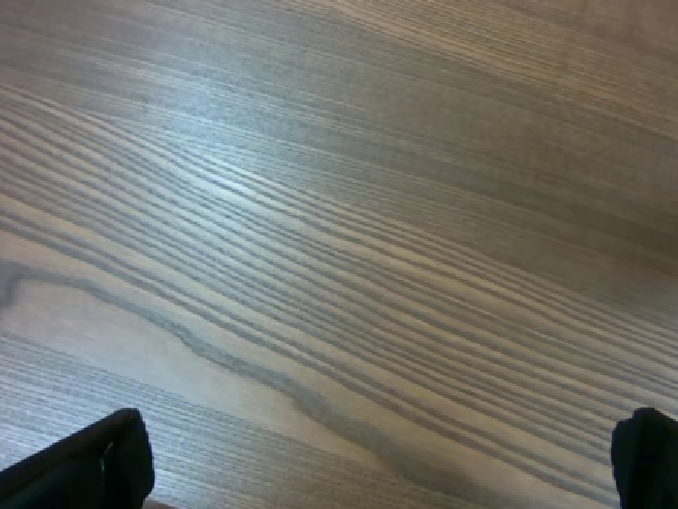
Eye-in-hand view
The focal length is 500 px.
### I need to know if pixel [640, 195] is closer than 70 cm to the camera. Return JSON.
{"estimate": true}

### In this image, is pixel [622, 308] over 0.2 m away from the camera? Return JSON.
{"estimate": true}

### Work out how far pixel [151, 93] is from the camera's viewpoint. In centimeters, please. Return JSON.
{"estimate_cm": 35.2}

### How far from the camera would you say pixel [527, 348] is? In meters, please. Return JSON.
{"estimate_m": 0.305}

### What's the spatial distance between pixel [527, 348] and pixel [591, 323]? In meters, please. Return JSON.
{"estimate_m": 0.045}

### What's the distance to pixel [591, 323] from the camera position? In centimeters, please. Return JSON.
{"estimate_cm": 30.2}

